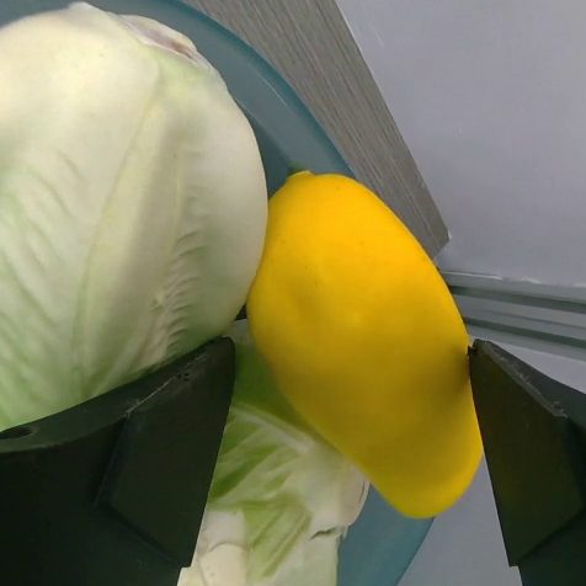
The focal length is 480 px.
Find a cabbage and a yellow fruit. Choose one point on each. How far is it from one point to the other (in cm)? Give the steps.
Cabbage: at (287, 495), depth ≈ 16.4 cm
Yellow fruit: at (358, 329), depth ≈ 12.9 cm
Offset in the image plane ≈ 6.4 cm
Depth offset = 16.4 - 12.9 = 3.5 cm
Straight-line distance = √(offset in the image plane² + depth offset²) = √(6.4² + 3.5²) = 7.3 cm
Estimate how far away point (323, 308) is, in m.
0.128
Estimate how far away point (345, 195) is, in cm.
13.7
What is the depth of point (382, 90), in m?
0.278
